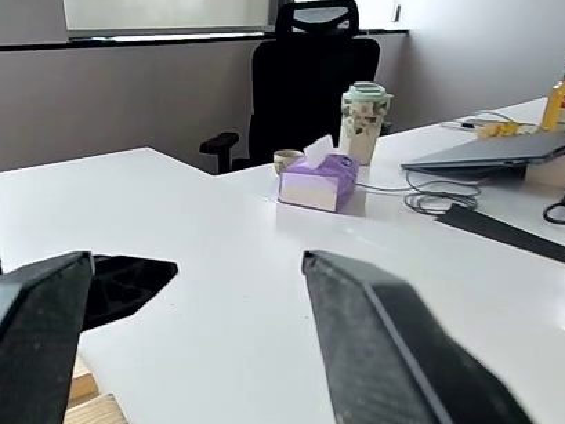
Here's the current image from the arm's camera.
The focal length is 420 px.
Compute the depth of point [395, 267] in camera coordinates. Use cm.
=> 54.5 centimetres
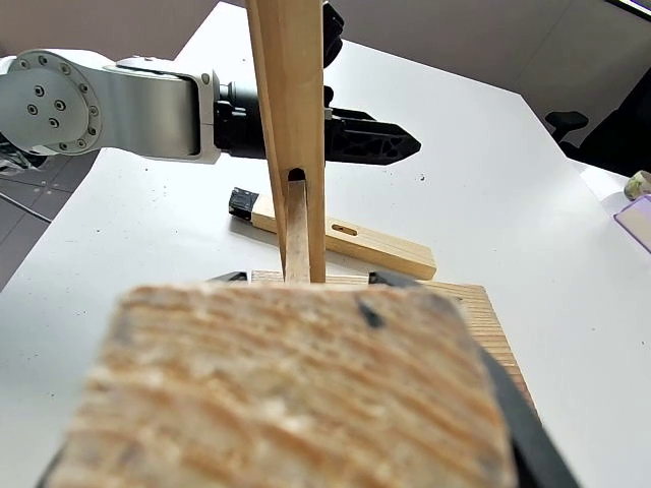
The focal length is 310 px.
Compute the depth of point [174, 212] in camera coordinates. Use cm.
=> 32.9 centimetres
